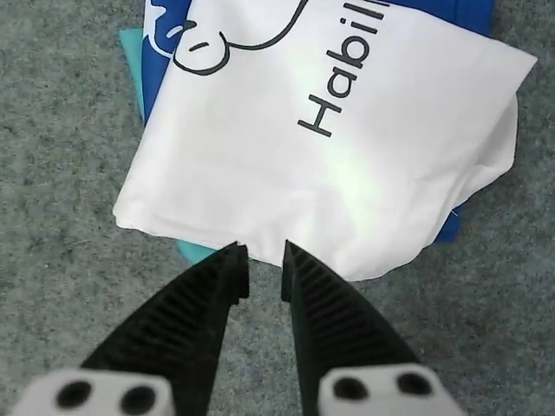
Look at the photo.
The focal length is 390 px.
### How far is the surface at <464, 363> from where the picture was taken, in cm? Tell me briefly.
The estimated depth of the surface at <464, 363> from the camera is 26.7 centimeters.

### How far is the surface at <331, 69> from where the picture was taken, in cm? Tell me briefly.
The estimated depth of the surface at <331, 69> from the camera is 18.9 centimeters.

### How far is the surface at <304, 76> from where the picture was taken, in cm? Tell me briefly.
The estimated depth of the surface at <304, 76> from the camera is 19.1 centimeters.

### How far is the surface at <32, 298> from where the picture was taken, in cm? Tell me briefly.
The estimated depth of the surface at <32, 298> from the camera is 26.2 centimeters.

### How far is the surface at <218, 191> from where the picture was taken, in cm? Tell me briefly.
The estimated depth of the surface at <218, 191> from the camera is 19.1 centimeters.

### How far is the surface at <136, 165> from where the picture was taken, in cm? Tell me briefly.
The estimated depth of the surface at <136, 165> from the camera is 18.6 centimeters.

